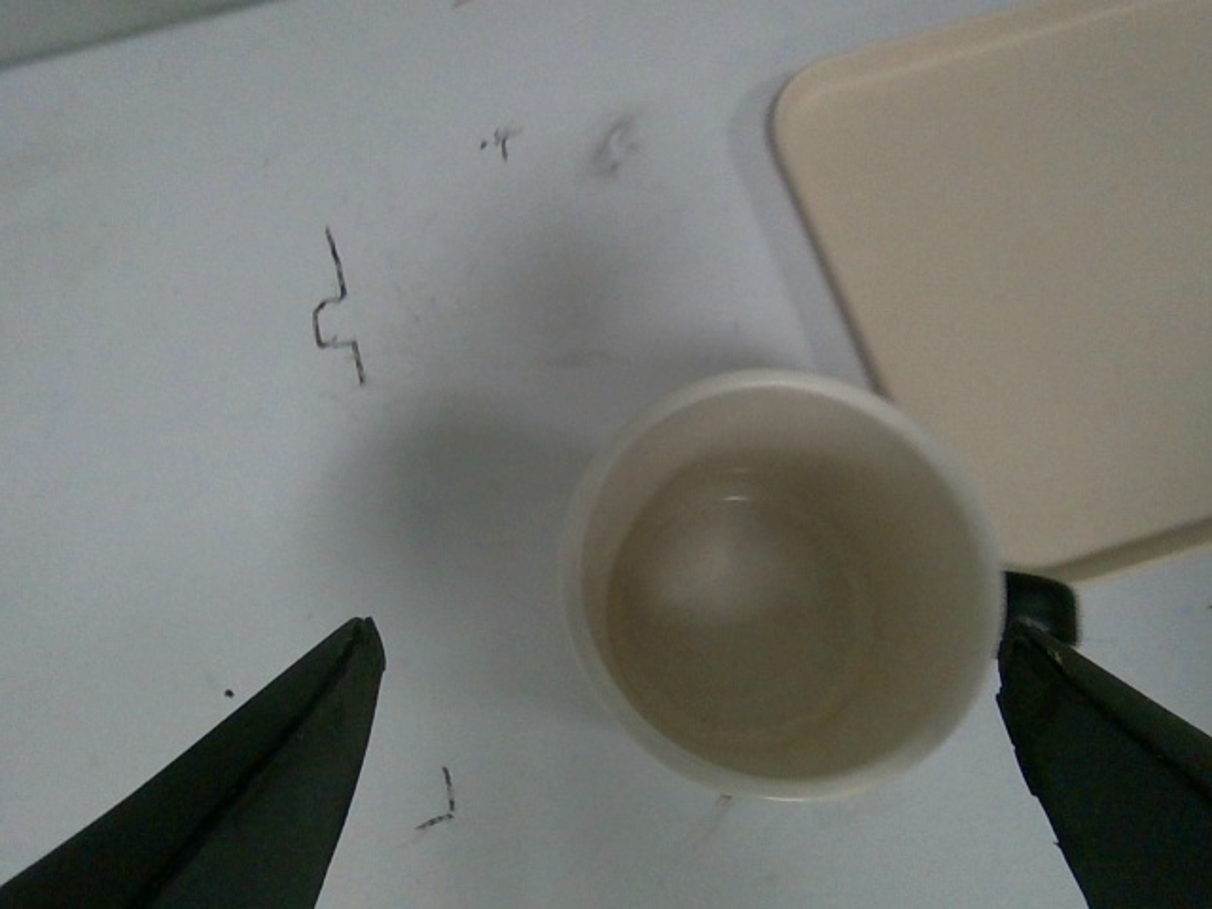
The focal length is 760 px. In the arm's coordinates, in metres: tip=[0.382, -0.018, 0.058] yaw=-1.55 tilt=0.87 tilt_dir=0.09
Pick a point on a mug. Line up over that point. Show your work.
Mug: at (781, 569)
Going straight down, the gripper lands at: (660, 690)
Gap right in the picture ≈ 0.039 m
Gap up in the picture ≈ 0.039 m
Picture right, in the arm's axes = (cos(yaw), sin(yaw)) = (cos(-1.55), sin(-1.55)) = (0.021, -1.000)
Picture up, in the arm's axes = (-sin(yaw), cos(yaw)) = (1.000, 0.021)
Move = gap right × picture right + gap up × picture up = 0.039 × (0.021, -1.000) + 0.039 × (1.000, 0.021) = (0.040, -0.038) m
Goal = tip + move = (0.382, -0.018) + (0.040, -0.038) = (0.422, -0.056) m
Distance to move = √(0.040² + (-0.038)²) = 0.055 m
Already lined up (within 0.02 m)? 0.055 ≥ 0.02, so no
